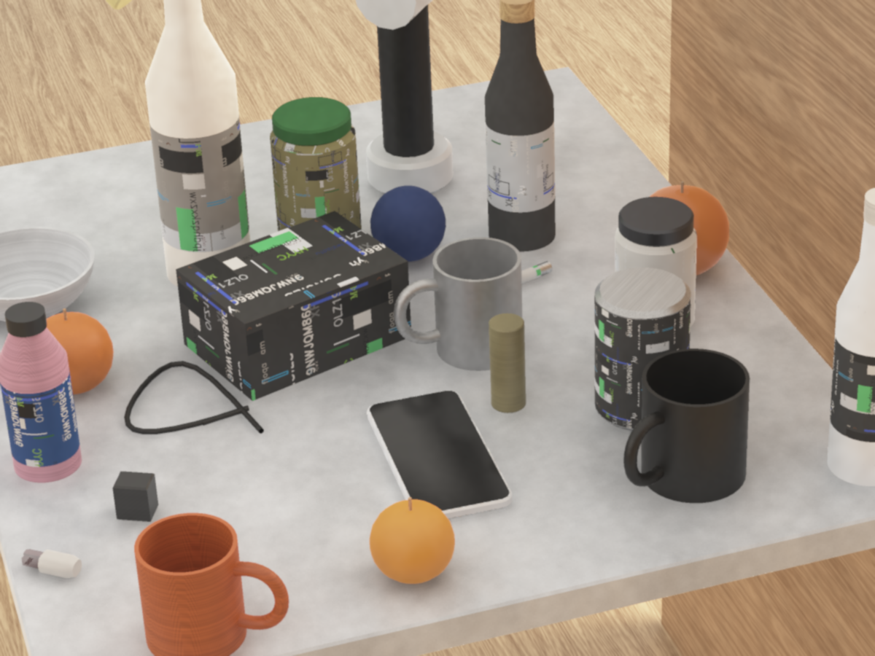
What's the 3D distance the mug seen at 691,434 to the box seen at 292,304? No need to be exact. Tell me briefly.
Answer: It's about 1 foot.
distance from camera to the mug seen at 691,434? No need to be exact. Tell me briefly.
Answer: I'd say 6 feet.
